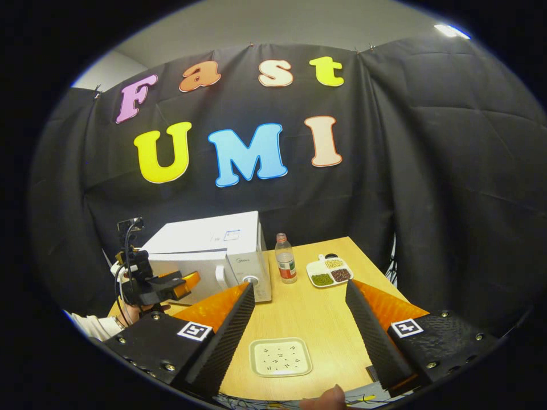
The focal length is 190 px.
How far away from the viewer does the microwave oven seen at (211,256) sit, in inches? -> The camera is 17.2 in from the microwave oven seen at (211,256).
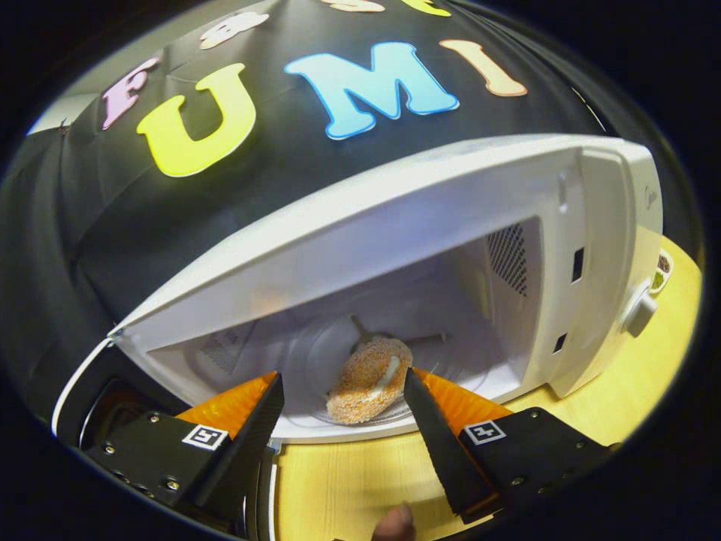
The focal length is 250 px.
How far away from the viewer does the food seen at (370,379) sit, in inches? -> The camera is 8.3 in from the food seen at (370,379).
